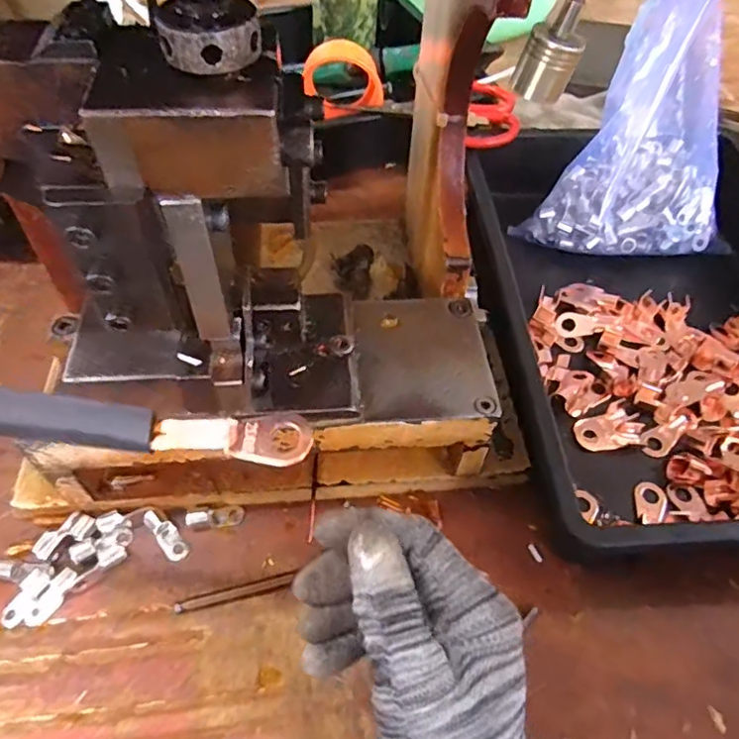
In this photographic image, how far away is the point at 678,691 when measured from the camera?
30.3 centimetres

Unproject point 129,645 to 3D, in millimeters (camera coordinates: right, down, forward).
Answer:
(-125, 143, 306)

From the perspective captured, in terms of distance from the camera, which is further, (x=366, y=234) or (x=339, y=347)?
(x=366, y=234)

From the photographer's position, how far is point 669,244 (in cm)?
47.8

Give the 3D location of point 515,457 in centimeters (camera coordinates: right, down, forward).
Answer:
(9.0, 5.4, 36.2)

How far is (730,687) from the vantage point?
30.6cm

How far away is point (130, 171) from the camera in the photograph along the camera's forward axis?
0.590 feet

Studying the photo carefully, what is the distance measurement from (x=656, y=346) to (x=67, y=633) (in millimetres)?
421

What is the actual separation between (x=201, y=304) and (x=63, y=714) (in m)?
0.222

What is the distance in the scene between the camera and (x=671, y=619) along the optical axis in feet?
1.068

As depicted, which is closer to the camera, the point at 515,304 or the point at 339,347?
the point at 339,347

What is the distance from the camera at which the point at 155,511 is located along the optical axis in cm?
34.2

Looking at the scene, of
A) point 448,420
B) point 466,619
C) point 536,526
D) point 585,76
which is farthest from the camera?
point 585,76

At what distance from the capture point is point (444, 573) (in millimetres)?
223

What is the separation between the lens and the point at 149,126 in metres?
0.168

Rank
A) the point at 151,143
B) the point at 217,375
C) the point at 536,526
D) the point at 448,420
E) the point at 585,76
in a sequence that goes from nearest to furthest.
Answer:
the point at 151,143
the point at 217,375
the point at 448,420
the point at 536,526
the point at 585,76

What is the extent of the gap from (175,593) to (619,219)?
0.419m

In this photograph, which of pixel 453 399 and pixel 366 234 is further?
pixel 366 234

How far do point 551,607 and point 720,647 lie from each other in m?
0.092

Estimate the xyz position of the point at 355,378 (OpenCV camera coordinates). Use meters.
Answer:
(-0.007, 0.005, 0.304)

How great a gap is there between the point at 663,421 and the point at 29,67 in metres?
0.388

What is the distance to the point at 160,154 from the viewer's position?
175mm

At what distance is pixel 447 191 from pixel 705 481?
0.785ft
